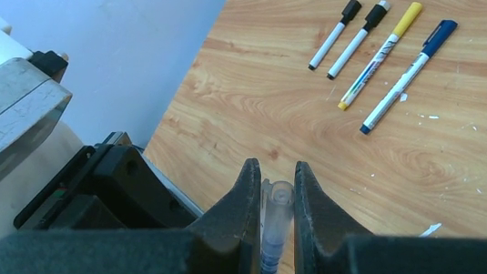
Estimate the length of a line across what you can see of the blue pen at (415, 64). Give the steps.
Real span ≈ 13.9 cm
Endpoints: (360, 131), (452, 20)
Apparent span = √((452 − 360)² + (131 − 20)²) = 144 px
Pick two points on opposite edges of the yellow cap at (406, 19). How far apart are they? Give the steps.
Real span ≈ 4.1 cm
Endpoints: (396, 34), (419, 2)
Apparent span = √((419 − 396)² + (34 − 2)²) = 39 px
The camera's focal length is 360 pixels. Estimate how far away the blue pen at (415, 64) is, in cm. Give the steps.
Depth = focal length × real span ÷ apparent span = 360 × 13.9 ÷ 144 = 34.8 cm
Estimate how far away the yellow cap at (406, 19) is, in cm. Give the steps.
Depth = focal length × real span ÷ apparent span = 360 × 4.1 ÷ 39 = 37.8 cm
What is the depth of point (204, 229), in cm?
7.9
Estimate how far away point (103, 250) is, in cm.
3.3
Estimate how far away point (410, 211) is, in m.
0.31
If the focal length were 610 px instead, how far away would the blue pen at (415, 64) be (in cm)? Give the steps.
Depth = focal length × real span ÷ apparent span = 610 × 13.9 ÷ 144 = 58.9 cm
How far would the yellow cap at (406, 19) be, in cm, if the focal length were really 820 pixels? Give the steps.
Depth = focal length × real span ÷ apparent span = 820 × 4.1 ÷ 39 = 86.2 cm
